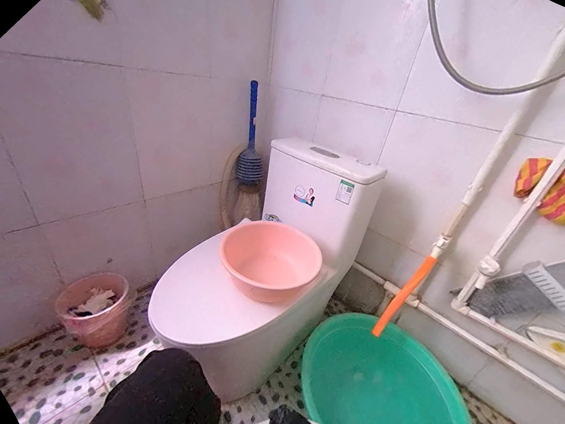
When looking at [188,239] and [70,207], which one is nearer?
[70,207]

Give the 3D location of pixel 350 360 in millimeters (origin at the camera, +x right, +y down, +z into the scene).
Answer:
(232, 506, 812)

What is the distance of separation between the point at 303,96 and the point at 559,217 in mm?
903

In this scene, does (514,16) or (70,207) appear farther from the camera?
(70,207)

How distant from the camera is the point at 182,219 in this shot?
120.7cm

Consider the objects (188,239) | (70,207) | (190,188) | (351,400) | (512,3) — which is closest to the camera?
(512,3)

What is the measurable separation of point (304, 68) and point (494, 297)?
3.494ft

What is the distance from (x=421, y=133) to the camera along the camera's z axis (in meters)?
0.767

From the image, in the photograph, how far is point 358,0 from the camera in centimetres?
79.6

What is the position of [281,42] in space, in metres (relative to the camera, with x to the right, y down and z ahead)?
(-0.005, -0.741, 1.042)

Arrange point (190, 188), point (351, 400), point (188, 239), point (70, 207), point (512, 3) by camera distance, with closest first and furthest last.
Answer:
point (512, 3) < point (351, 400) < point (70, 207) < point (190, 188) < point (188, 239)

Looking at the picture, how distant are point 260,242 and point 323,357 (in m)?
0.445

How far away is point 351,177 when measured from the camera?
68.2cm

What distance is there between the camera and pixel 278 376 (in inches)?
34.29

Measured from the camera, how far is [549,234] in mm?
652

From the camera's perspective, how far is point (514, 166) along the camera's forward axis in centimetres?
65.0

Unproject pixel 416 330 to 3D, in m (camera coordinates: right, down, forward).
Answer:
(0.529, 0.466, 0.940)

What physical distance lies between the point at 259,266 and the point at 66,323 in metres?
0.672

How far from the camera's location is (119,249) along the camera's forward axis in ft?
3.762

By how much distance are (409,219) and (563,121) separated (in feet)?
1.471

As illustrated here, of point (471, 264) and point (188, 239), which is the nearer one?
point (471, 264)

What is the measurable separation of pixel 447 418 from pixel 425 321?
1.006ft

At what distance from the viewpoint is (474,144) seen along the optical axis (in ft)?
2.336
